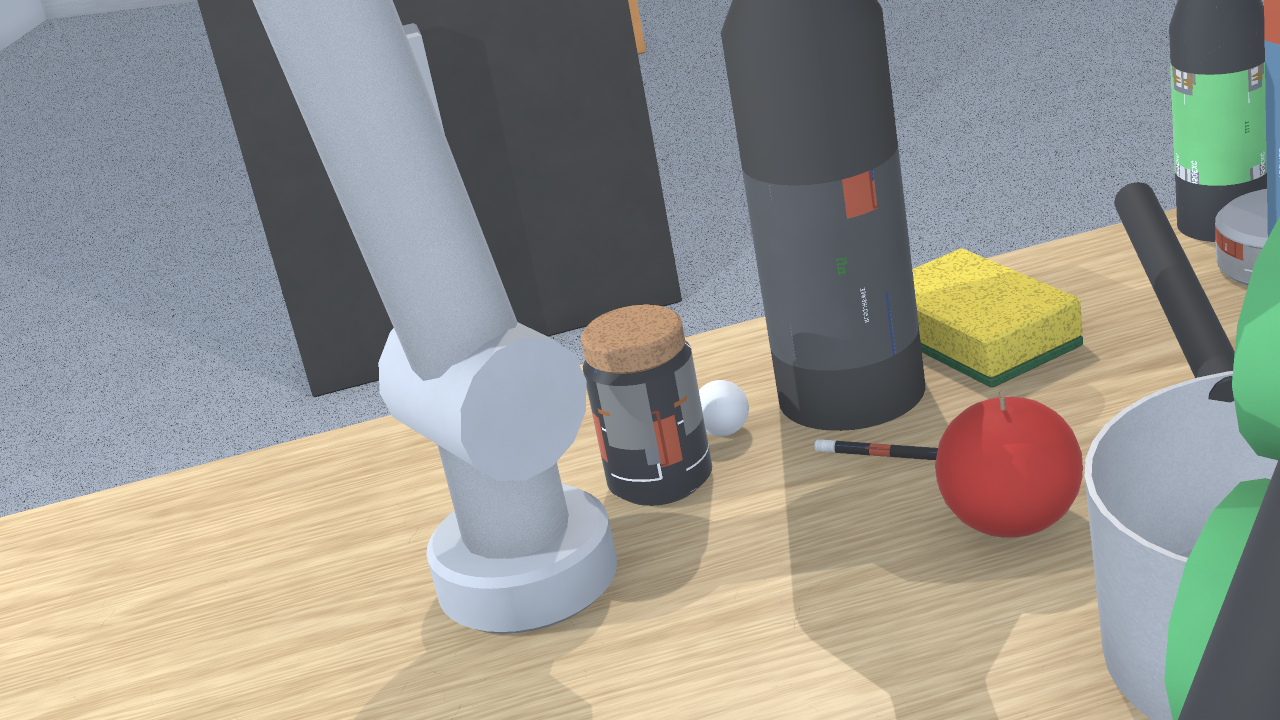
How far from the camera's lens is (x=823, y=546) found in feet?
3.136

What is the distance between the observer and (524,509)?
922mm

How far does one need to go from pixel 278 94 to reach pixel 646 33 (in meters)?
1.631

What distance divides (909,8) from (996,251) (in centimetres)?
124.5

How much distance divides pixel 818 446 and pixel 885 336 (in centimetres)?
7.3

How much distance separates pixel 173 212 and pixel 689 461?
106.39 inches

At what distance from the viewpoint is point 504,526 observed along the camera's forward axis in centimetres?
92.4

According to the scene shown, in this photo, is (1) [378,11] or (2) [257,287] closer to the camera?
(1) [378,11]

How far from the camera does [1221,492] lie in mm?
881

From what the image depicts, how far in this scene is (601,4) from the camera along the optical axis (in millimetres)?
2557

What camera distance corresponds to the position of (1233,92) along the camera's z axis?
1.137m

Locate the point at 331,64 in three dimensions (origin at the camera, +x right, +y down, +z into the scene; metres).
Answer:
(-0.134, -0.129, 0.795)

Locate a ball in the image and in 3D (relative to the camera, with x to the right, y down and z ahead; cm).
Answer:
[723,407], at (4.8, 2.7, 105.5)

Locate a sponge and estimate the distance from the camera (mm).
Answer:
(992, 317), 1079 mm

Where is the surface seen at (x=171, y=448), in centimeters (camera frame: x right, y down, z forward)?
(-67.8, 12.8, 264.4)

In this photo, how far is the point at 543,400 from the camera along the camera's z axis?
89.4 centimetres

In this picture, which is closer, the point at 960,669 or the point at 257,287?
the point at 960,669

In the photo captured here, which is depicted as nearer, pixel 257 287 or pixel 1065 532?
pixel 1065 532

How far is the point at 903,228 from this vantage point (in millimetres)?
1026
